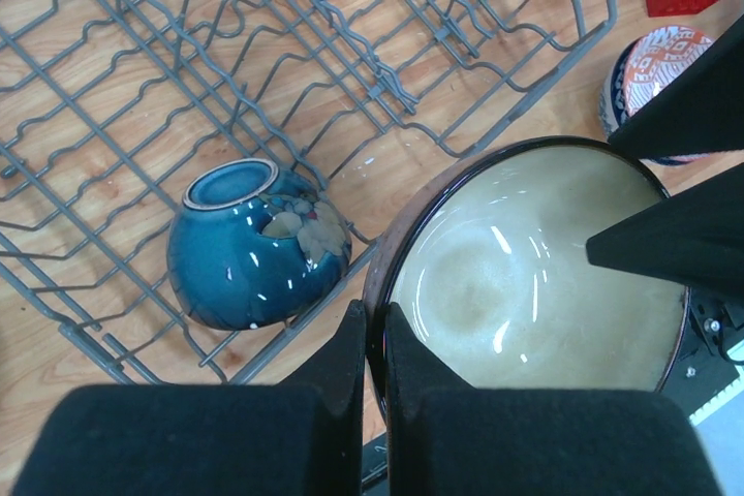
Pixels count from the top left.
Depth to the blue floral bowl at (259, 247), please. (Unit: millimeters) approximately 249 mm
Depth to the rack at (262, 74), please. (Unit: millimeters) approximately 368 mm
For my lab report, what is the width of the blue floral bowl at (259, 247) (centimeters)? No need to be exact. approximately 11 cm
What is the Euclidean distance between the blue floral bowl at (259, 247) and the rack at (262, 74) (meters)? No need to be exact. approximately 0.19 m
